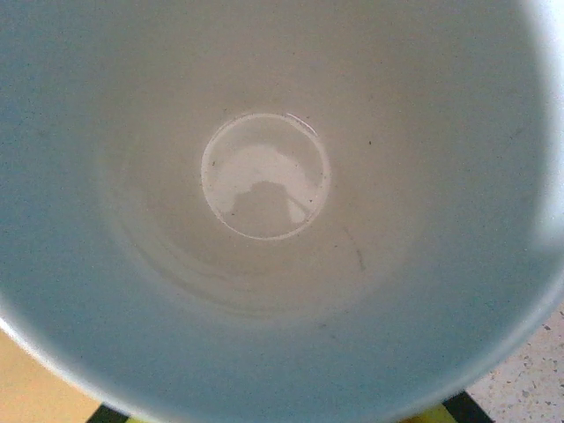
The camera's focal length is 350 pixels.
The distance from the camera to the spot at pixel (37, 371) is 16.4 centimetres.
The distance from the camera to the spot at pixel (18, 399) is 16.2 centimetres.
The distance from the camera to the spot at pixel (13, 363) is 16.3 centimetres.
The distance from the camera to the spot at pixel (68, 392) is 16.4 centimetres.
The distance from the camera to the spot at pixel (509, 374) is 19.2 centimetres.
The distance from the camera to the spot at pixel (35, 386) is 16.3 centimetres.
